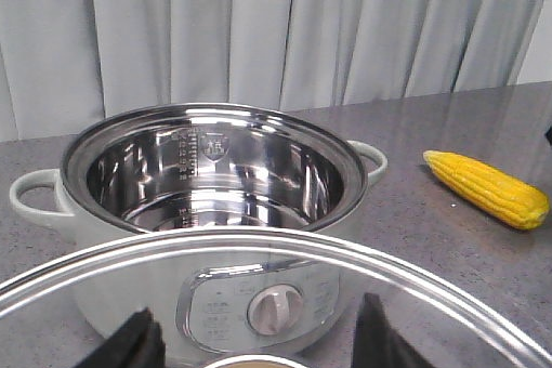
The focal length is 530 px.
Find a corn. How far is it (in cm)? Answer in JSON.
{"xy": [512, 200], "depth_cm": 60.9}
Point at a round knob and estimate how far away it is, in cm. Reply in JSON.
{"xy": [276, 305], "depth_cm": 34.7}
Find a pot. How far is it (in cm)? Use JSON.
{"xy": [175, 167], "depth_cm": 51.2}
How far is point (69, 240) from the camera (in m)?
0.38
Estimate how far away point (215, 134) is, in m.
0.51
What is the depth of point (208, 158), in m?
0.52
